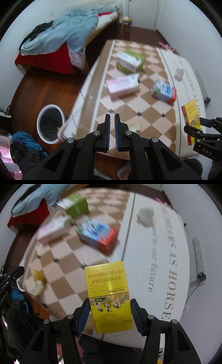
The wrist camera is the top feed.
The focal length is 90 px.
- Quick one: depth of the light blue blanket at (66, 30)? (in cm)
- It's 43.0 centimetres away.
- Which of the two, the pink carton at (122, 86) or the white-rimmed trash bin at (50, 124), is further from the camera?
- The white-rimmed trash bin, by depth.
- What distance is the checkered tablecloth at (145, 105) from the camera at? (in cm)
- The checkered tablecloth at (145, 105) sits about 25.1 centimetres away.
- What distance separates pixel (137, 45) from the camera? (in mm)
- Estimated at 430 millimetres.
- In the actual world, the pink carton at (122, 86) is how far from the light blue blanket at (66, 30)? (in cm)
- I'd say 60.4 centimetres.
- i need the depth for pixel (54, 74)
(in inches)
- 37.4 inches or so.
